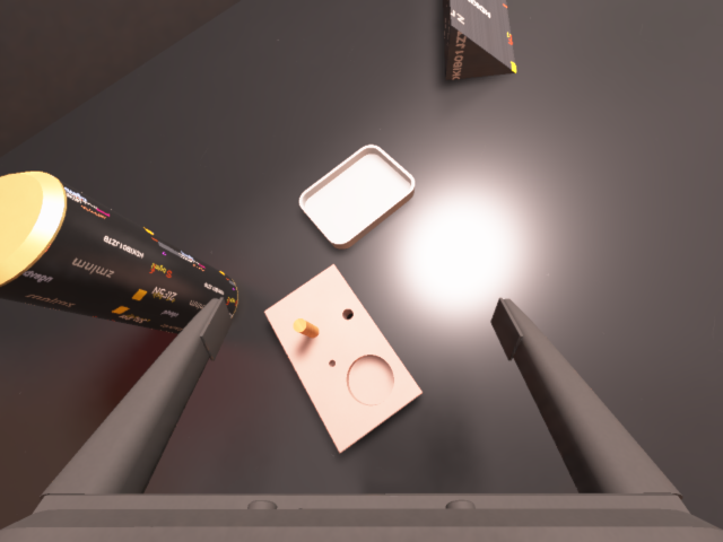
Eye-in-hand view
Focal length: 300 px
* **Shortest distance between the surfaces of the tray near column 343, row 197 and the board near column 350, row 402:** 18mm
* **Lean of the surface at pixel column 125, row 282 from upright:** 0 degrees
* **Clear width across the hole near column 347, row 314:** 8mm
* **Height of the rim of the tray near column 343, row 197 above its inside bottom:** 8mm
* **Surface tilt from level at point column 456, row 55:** 90 degrees
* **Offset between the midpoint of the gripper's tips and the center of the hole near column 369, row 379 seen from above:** 26mm
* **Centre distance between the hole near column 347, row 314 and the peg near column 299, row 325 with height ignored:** 26mm
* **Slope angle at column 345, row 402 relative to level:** 0 degrees
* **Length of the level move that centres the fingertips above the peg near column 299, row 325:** 47mm
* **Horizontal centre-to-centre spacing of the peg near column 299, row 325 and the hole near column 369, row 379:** 49mm
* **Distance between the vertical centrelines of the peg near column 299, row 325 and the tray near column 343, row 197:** 115mm
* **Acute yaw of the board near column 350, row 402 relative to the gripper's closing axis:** 56 degrees
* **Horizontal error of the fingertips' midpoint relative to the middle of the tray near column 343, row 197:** 118mm
